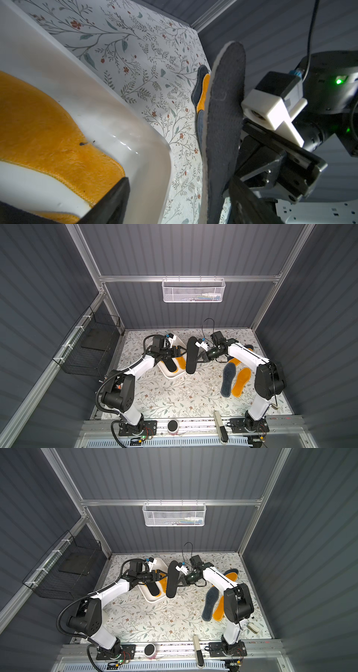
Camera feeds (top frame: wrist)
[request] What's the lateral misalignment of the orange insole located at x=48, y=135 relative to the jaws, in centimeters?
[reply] left by 16.2 centimeters
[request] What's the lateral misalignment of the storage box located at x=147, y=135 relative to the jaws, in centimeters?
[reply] left by 5.4 centimeters
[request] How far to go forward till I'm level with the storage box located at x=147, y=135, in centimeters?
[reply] 11.2 centimeters
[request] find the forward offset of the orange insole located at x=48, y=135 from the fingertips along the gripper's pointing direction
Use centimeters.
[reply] 6.4 centimeters
